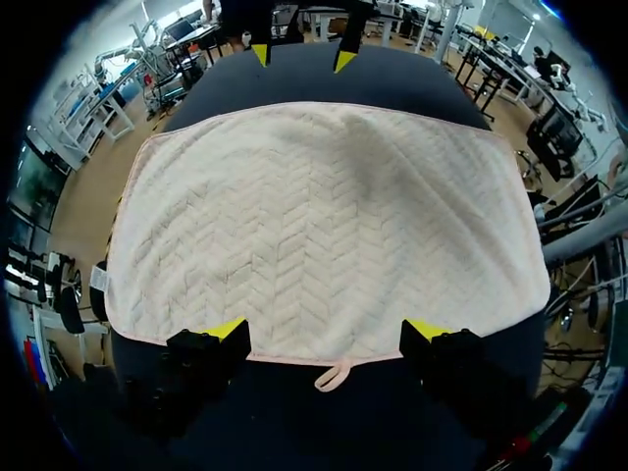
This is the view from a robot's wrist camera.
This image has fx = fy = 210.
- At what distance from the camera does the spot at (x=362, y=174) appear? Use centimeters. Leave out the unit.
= 22.3
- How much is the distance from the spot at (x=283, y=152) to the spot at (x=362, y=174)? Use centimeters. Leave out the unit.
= 9.7
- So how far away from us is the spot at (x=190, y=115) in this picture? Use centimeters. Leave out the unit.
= 28.0
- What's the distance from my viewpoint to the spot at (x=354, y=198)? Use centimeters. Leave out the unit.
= 21.4
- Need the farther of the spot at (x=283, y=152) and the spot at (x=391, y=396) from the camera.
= spot at (x=283, y=152)
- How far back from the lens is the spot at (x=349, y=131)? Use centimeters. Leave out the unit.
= 24.2
